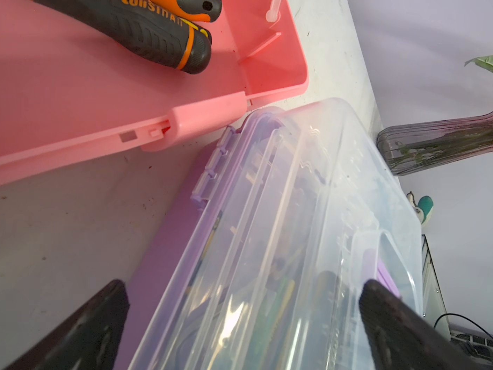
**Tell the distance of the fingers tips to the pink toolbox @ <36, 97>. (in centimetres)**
Looks like 15.2 centimetres.

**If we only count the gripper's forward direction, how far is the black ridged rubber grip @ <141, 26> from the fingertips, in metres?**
0.112 metres ahead.

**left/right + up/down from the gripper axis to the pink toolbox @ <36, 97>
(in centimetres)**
Aligning the claw with the pink toolbox @ <36, 97> in gripper coordinates takes 12.1 centimetres to the left and 5.7 centimetres up.

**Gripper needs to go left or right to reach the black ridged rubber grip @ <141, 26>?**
Left, judging by the image.

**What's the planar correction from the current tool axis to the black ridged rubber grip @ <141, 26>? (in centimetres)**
It's 7.0 centimetres to the left and 9.2 centimetres up in the gripper's frame.

